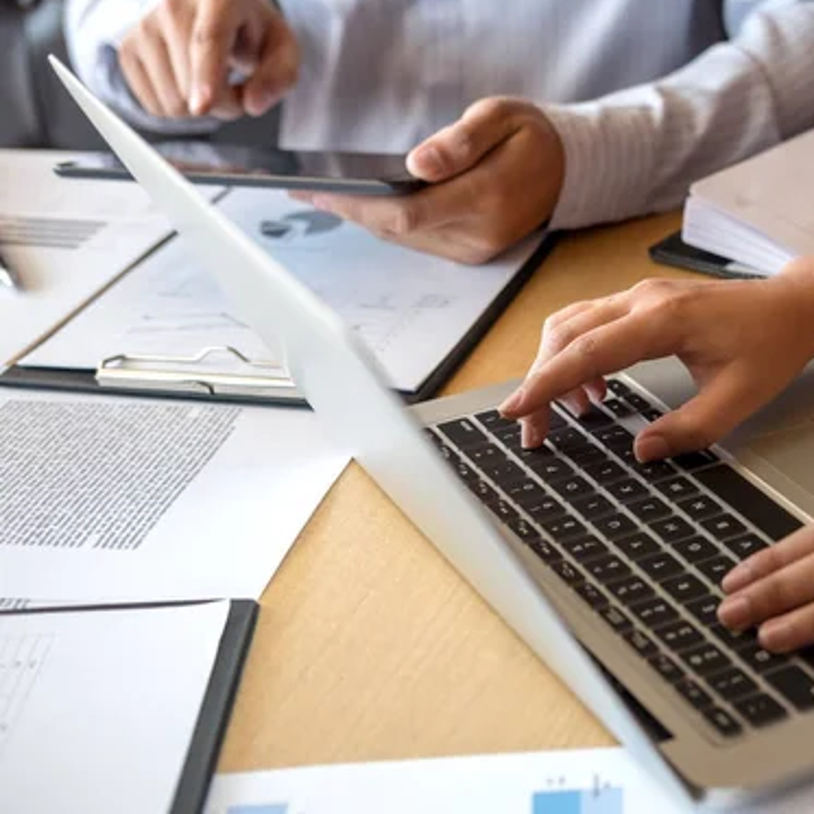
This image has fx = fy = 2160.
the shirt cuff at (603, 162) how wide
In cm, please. Probably around 6.3 cm.
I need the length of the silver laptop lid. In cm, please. Around 34.0 cm, longest side.
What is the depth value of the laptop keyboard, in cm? Roughly 81.9 cm.
